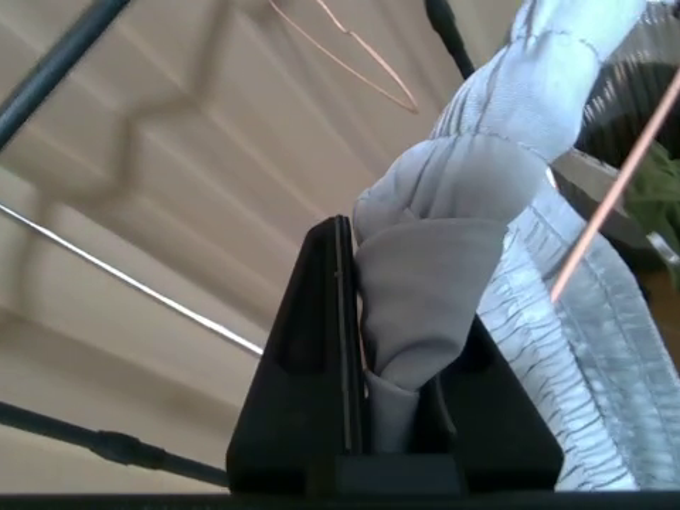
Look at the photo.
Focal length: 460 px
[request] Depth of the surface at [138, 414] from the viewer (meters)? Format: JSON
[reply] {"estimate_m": 0.799}
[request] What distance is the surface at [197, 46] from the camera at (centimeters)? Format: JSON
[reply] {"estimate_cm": 66.2}
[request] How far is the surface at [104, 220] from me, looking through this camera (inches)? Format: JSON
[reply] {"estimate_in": 24.4}
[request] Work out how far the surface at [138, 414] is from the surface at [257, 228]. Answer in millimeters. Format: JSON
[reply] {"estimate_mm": 390}
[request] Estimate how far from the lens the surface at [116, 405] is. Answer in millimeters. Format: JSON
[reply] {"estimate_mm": 768}
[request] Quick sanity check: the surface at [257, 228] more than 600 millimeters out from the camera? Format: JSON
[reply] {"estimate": true}
